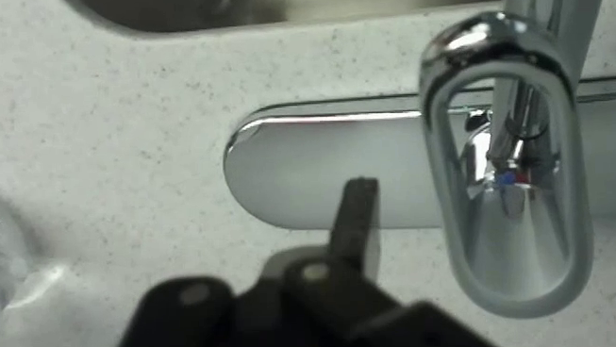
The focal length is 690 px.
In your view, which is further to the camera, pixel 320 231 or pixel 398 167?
pixel 320 231

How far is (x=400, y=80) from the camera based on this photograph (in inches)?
11.45

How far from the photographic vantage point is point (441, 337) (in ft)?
0.30

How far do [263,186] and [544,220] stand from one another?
0.15 metres

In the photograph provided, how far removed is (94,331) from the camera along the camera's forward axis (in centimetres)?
39.7

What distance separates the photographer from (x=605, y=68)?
0.27 metres

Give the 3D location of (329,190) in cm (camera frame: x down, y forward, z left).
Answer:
(0.8, 31.3, -1.0)

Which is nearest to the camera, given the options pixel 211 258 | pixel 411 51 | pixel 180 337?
pixel 180 337

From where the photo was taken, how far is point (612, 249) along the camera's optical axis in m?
0.31

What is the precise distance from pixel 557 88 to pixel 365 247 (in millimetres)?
51

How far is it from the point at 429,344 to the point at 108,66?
10.19 inches

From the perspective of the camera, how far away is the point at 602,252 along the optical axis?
0.31 m

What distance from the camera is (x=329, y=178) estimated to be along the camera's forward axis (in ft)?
1.02

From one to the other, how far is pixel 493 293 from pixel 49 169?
23.2cm

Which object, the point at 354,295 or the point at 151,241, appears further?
the point at 151,241

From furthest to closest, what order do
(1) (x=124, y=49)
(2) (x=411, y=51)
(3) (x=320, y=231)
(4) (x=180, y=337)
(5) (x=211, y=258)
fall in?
1. (5) (x=211, y=258)
2. (3) (x=320, y=231)
3. (1) (x=124, y=49)
4. (2) (x=411, y=51)
5. (4) (x=180, y=337)

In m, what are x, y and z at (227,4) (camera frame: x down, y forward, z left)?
(-0.100, 0.415, 0.047)

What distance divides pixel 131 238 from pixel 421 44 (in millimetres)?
175

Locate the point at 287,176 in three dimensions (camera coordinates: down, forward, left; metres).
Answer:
(0.001, 0.315, 0.009)

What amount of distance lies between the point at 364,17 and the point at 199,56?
7.4 centimetres

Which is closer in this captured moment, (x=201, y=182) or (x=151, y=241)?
(x=201, y=182)

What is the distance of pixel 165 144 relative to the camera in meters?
0.33

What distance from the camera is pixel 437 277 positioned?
334mm
